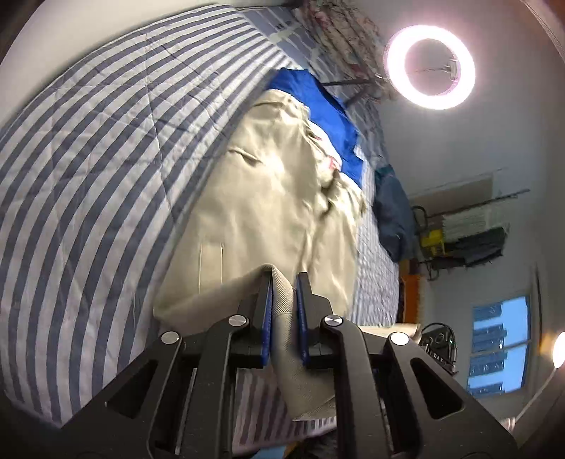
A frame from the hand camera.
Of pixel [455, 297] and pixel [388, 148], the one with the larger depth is pixel [455, 297].
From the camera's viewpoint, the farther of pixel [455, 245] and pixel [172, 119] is pixel [455, 245].
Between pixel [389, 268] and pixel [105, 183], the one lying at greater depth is pixel [389, 268].
